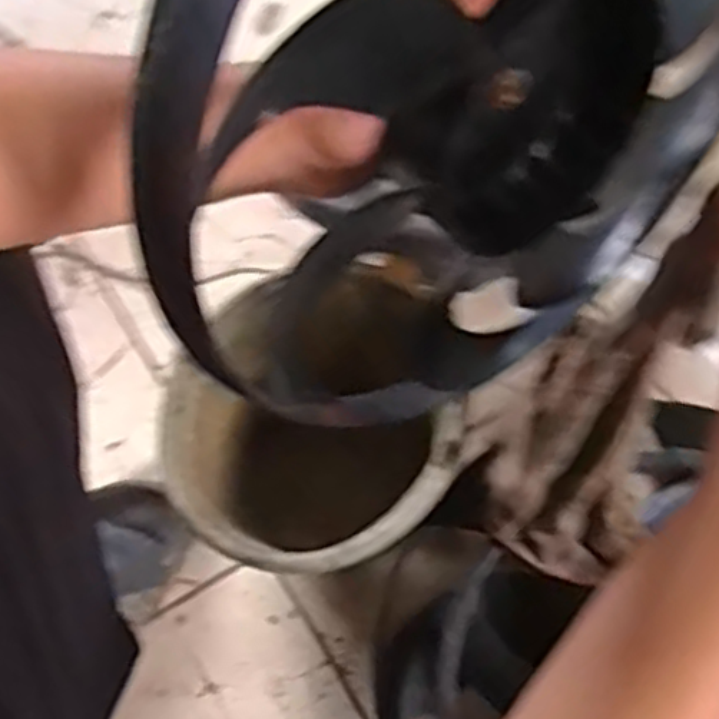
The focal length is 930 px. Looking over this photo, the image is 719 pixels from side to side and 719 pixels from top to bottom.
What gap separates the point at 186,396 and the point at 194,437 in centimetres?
3.3

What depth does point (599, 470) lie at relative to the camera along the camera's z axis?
0.62m

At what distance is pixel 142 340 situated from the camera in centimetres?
96.9

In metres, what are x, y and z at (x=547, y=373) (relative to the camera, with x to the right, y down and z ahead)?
(0.124, 0.010, 0.603)

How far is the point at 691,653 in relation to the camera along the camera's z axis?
33.9cm

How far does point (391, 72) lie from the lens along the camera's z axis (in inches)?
14.93

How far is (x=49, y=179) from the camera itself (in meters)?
0.42

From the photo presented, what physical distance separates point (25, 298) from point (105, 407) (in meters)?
0.41

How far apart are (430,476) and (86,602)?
0.844 feet

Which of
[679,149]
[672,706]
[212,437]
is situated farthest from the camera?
[212,437]

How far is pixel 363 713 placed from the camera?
30.24 inches

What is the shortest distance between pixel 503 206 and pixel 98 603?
31.4 cm

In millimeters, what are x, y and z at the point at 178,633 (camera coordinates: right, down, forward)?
(-156, 242, 818)

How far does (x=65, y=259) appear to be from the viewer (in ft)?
3.27

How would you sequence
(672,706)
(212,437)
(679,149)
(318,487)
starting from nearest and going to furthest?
(672,706) < (679,149) < (212,437) < (318,487)

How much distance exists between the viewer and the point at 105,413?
0.90 m

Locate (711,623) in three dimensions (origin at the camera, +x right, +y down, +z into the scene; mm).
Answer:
(137, 103, 340)

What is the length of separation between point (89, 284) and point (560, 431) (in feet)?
1.86

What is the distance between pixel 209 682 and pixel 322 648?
0.10m

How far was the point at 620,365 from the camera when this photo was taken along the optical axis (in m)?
0.53

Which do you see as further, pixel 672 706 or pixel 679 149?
pixel 679 149
